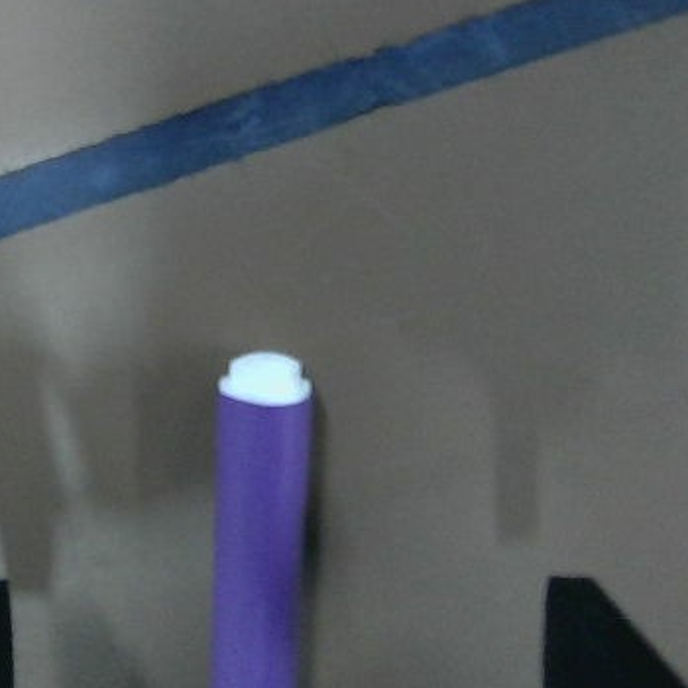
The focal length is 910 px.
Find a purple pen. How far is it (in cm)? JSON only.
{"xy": [266, 392], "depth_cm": 15.0}
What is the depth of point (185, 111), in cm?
15.3
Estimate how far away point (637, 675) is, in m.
0.117
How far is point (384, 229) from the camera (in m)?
0.157
